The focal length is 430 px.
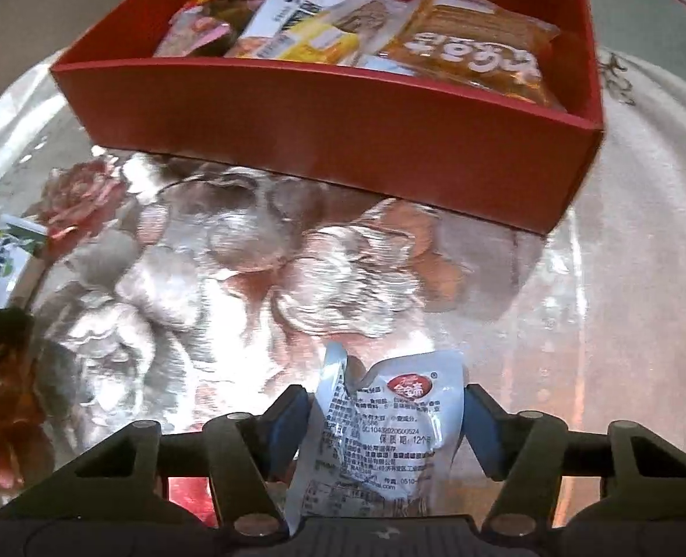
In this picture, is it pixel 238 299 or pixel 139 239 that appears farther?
pixel 139 239

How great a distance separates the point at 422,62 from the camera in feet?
0.54

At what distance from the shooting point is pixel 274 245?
7.80 inches

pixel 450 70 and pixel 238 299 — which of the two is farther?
pixel 238 299

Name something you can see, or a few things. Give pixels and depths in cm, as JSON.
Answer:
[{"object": "small white pouch", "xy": [383, 426], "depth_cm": 13.1}]

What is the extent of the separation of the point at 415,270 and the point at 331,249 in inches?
1.50

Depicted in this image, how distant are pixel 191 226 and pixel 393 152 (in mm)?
106

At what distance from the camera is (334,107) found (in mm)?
163

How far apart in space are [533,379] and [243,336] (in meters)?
0.12

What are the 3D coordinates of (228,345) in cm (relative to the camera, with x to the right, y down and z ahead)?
(-4.9, 2.8, 17.9)

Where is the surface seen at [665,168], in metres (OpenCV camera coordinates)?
(0.188, -0.068, 0.198)

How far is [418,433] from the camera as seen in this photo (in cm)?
12.9

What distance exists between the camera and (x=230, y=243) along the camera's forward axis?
20.2 cm

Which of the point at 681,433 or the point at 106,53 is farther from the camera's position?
the point at 106,53

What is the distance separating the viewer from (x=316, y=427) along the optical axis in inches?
5.17

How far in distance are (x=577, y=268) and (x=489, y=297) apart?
47 millimetres

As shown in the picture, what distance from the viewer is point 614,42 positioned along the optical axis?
689mm

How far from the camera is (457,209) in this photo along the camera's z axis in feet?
0.63
